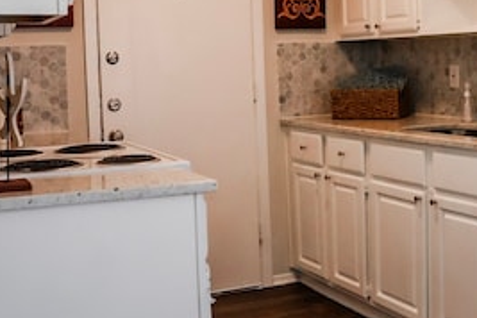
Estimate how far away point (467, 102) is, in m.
3.89
